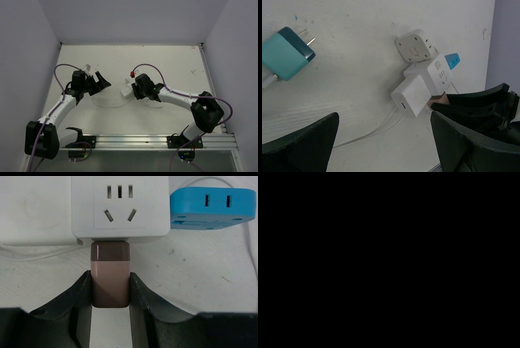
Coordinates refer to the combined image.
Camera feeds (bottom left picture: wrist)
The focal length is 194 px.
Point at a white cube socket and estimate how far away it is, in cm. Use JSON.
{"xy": [119, 201], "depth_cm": 11.2}
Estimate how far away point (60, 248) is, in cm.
20.4
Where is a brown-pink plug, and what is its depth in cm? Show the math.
Pixel: (109, 265)
Edge pixels: (91, 274), (129, 274)
Size in pixels = 129 - 91 = 38 px
Physical size ≈ 2.5 cm
Distance from the camera = focal length · physical size / size in pixels = 194 · 2.5 / 38 = 12.8 cm
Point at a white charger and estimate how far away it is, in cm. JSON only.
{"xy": [35, 209], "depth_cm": 13.3}
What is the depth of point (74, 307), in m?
0.081
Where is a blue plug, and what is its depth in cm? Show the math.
Pixel: (212, 209)
Edge pixels: (170, 208), (255, 208)
Size in pixels = 255 - 170 = 85 px
Physical size ≈ 4.9 cm
Distance from the camera = focal length · physical size / size in pixels = 194 · 4.9 / 85 = 11.2 cm
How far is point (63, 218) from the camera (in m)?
0.132
